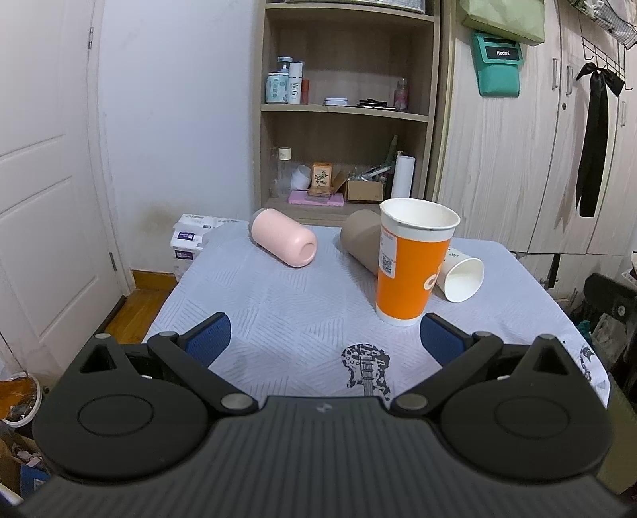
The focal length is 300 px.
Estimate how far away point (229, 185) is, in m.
1.176
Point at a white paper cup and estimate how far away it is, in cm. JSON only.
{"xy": [461, 275], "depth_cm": 38.4}
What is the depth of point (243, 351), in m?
0.279
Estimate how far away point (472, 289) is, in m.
0.385
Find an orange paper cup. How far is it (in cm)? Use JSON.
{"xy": [417, 229], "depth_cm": 26.9}
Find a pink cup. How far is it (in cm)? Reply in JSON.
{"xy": [277, 232], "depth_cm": 42.6}
